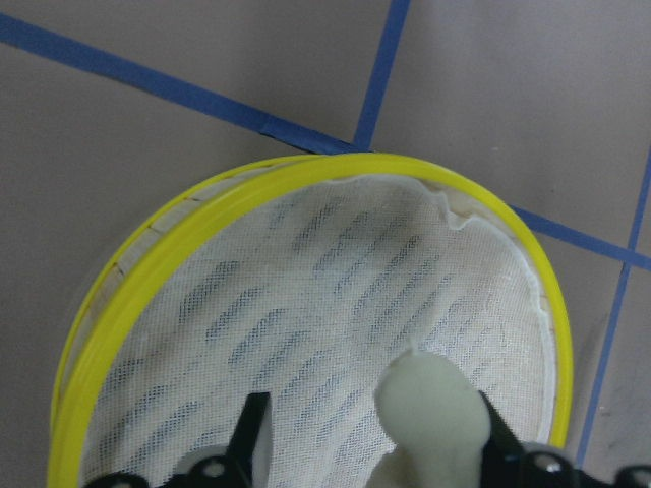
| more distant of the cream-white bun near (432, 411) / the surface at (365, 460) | The surface at (365, 460). |
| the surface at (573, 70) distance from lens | 302mm. |
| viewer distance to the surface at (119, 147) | 187mm. |
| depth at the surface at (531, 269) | 236mm. |
